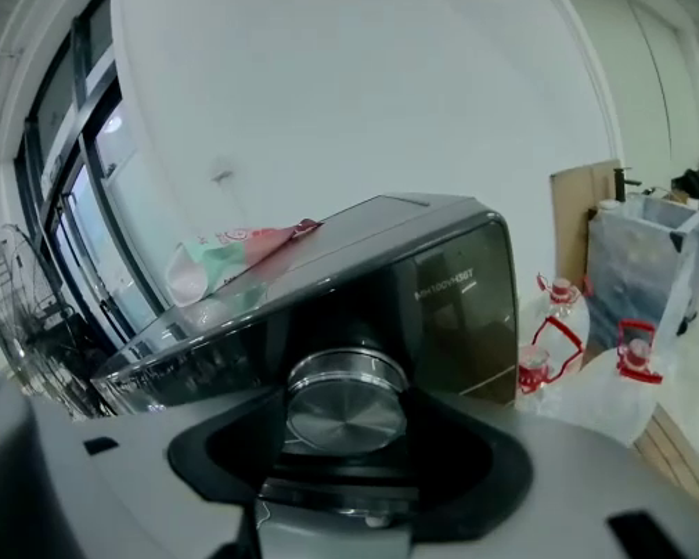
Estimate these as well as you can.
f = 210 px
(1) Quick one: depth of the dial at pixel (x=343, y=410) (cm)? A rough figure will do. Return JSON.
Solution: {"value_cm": 8}
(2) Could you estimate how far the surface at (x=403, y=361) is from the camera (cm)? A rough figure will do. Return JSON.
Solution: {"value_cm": 11}
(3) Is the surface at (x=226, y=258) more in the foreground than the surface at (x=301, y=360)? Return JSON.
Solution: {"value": false}
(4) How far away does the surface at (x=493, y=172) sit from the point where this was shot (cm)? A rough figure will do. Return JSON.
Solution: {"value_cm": 70}
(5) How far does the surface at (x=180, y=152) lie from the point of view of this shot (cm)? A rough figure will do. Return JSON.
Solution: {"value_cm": 69}
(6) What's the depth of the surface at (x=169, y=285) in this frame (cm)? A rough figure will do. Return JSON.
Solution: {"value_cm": 25}
